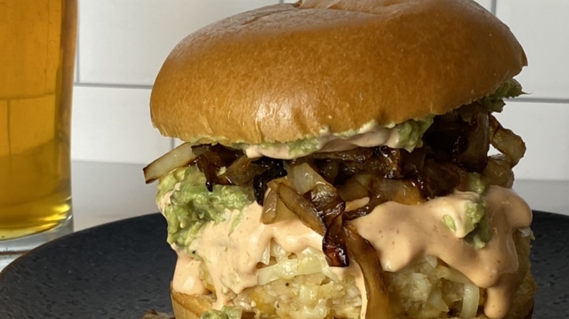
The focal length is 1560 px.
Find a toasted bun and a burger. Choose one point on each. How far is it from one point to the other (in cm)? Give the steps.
Toasted bun: at (332, 64), depth ~ 44.5 cm
Burger: at (345, 199), depth ~ 45.9 cm
Offset in the image plane ~ 3.9 cm
Depth offset = 45.9 - 44.5 = 1.4 cm
Straight-line distance = sqrt(offset in the image plane**2 + depth offset**2) = sqrt(3.9**2 + 1.4**2) = 4.1 cm
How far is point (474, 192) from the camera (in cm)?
47.3
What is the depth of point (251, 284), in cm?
47.1
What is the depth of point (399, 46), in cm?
44.7
